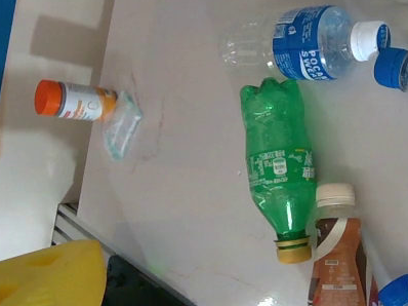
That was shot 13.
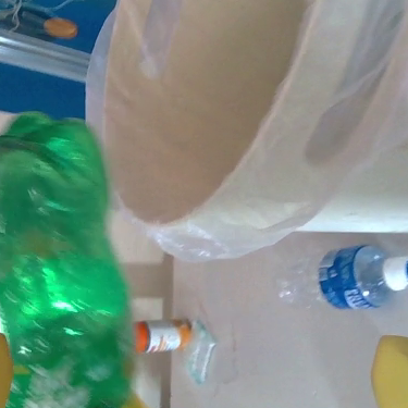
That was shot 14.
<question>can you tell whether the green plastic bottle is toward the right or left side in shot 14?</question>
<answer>left</answer>
